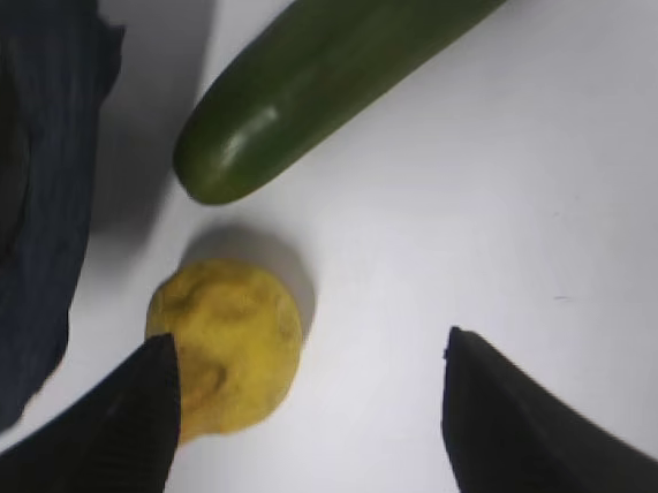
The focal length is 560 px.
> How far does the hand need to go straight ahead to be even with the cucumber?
13.2 cm
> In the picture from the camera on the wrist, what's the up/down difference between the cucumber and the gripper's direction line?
up 5.2 cm
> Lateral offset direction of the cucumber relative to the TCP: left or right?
right
